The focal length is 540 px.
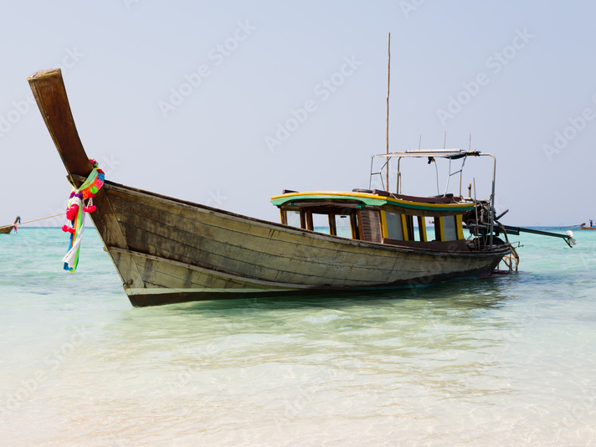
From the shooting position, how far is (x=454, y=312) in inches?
373

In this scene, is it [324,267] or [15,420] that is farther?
[324,267]

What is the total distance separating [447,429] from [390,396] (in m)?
0.78

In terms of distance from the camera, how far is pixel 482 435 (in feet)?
12.5

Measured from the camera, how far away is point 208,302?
984 cm

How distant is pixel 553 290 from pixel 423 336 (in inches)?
307

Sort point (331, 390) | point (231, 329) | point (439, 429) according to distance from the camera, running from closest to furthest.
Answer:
point (439, 429)
point (331, 390)
point (231, 329)

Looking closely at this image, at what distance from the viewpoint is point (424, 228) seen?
1235cm

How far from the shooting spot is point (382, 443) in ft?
11.9

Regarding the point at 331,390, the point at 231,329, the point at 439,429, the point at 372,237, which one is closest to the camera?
the point at 439,429

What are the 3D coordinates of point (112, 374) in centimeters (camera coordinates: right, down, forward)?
(-184, 150, 523)

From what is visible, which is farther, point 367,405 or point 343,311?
point 343,311

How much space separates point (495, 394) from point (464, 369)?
0.83 meters

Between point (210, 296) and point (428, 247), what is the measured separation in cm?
531

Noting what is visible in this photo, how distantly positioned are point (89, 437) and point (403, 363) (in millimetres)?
3352

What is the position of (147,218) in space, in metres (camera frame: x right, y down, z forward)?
(-2.43, -0.09, 8.62)

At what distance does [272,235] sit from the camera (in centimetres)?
939

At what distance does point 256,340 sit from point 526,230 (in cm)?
1251

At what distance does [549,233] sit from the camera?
1686 cm

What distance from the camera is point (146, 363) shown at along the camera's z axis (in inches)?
223

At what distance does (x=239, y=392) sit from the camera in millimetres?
4701

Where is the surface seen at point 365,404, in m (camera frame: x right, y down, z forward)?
(0.54, 1.46, 4.40)

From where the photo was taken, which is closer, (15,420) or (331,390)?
(15,420)
